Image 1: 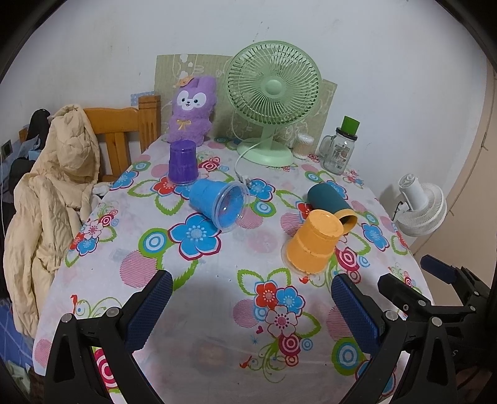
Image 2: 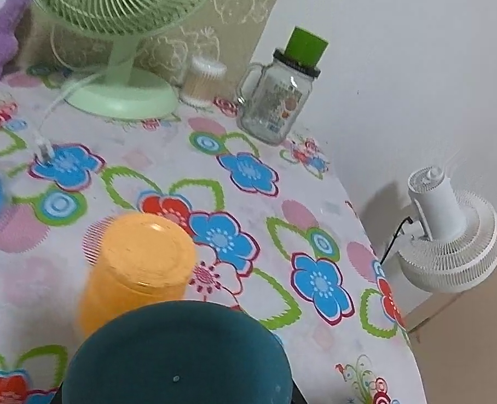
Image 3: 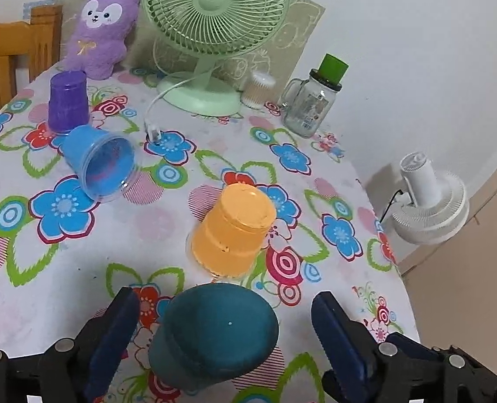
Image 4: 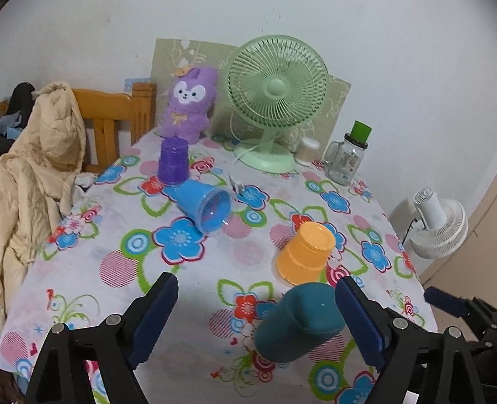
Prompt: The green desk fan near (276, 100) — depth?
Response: 405 millimeters.

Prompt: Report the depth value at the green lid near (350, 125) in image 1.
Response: 462 millimeters.

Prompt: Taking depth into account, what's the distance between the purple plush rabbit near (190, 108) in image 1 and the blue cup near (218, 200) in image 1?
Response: 361 millimeters.

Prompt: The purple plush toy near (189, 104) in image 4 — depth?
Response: 518 millimeters.

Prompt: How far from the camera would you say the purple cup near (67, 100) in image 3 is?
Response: 279 millimeters.

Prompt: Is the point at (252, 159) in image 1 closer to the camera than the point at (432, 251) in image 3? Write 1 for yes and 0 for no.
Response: 1

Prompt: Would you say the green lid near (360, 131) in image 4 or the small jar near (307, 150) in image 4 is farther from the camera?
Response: The small jar.

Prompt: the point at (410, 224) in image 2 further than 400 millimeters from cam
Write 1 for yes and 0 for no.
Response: 1

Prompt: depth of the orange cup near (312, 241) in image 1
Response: 237 millimeters.

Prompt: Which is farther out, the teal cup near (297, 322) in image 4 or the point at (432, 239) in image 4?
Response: The point at (432, 239) in image 4.

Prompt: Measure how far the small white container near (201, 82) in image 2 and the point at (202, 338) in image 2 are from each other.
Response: 475 millimeters.

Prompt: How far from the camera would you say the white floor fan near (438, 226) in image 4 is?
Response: 602 millimeters.

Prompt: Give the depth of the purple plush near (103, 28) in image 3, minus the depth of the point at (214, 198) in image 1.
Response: 114 millimeters.

